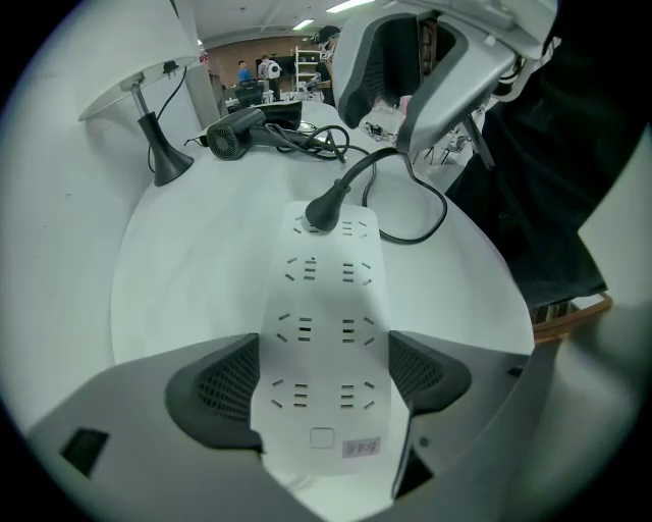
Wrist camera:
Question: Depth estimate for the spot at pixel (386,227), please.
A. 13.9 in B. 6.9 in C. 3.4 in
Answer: B

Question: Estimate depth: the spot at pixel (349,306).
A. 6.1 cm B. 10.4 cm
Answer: B

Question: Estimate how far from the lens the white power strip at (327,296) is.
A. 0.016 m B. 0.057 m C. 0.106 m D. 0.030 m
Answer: C

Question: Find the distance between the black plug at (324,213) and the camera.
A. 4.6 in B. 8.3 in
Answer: A

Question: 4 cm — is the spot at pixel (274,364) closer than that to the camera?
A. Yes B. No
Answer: B

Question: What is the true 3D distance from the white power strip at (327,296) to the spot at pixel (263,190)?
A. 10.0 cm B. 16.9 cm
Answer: B

